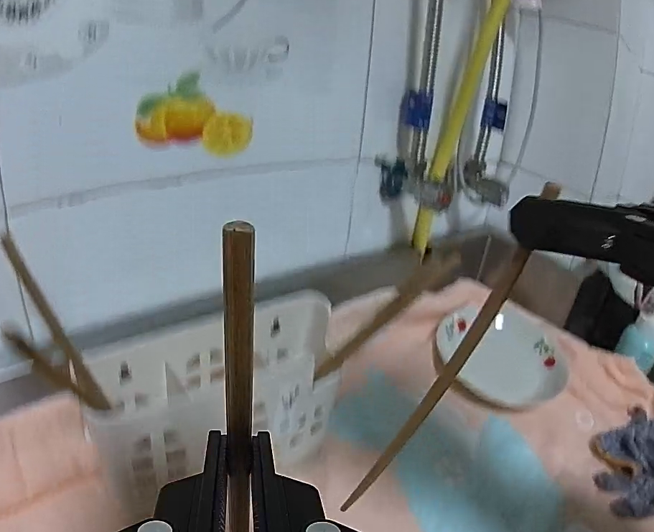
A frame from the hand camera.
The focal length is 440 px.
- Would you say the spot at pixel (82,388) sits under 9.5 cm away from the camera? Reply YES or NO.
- NO
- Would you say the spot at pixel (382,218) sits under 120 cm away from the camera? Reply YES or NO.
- YES
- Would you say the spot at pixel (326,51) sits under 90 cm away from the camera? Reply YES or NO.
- YES
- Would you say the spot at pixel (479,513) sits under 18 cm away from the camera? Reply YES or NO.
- NO
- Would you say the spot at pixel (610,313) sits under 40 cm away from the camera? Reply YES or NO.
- NO
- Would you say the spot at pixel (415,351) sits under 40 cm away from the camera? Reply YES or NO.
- NO
